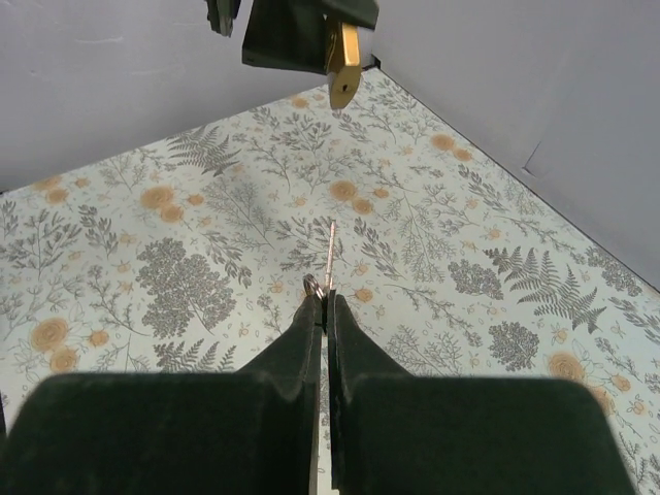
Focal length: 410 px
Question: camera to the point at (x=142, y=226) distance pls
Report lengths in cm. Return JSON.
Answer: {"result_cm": 54.0}

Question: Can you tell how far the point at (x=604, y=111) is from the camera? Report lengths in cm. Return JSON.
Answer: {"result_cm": 49.5}

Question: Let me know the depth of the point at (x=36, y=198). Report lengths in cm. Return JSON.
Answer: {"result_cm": 56.4}

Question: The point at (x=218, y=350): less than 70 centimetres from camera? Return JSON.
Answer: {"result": true}

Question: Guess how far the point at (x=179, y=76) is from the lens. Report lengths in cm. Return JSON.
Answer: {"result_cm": 63.7}

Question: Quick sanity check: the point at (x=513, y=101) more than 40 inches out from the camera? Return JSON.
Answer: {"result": false}

